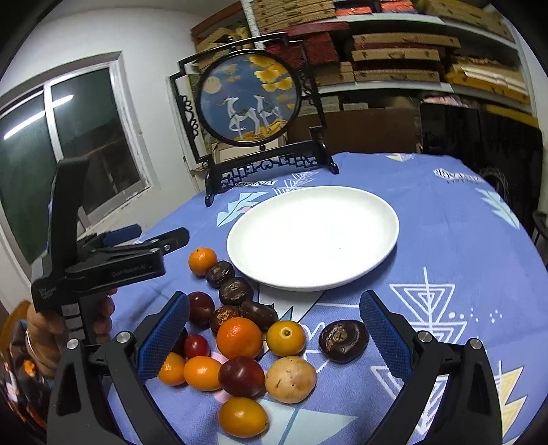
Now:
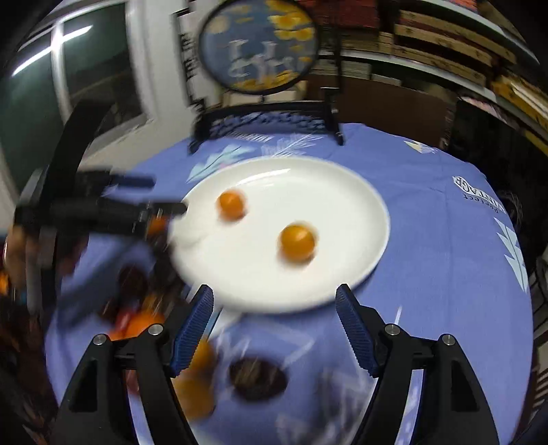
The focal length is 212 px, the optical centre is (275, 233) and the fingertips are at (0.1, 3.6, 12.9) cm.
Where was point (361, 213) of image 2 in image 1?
[372, 214]
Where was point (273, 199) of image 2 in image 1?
[299, 223]
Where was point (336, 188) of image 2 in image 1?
[346, 204]
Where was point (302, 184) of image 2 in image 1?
[319, 207]
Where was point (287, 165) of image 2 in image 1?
[302, 194]
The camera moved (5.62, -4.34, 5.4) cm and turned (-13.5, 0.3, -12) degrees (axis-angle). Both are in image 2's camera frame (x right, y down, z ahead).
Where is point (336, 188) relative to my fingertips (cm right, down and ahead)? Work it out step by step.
Match in image 1: (346, 204)
Lens distortion: too large to triangulate
Estimated depth ≈ 29.3 cm
Right of the camera ≈ 8.8 cm
Down from the camera ≈ -6.4 cm
Offset = (right, down, depth) − fingertips = (8.8, -6.4, 29.3) − (0.1, 3.6, 12.9) = (8.7, -10.0, 16.4) cm
Between the fingers? no
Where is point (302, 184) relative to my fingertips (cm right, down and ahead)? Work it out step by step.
Match in image 1: (319, 207)
Lens distortion: small
Without the rotation = (319, 207) rotated by (13.5, -0.3, 12) degrees = (330, 165)
Parallax in x = 330 − 302 = 28 px
Pixels from centre = 330 − 275 = 55 px
Depth = (focal length × move right − pixels from centre × move ahead) / parallax = (212 × 5.62 − 55 × 5.4) / 28 = (1191.44 − 297) / 28 = 894.44 / 28 = 31.9 cm
Right of the camera ≈ 4.2 cm
Down from the camera ≈ -7.5 cm
Offset = (right, down, depth) − fingertips = (4.2, -7.5, 31.9) − (0.1, 3.6, 12.9) = (4.1, -11.1, 19.0) cm
Between the fingers? no
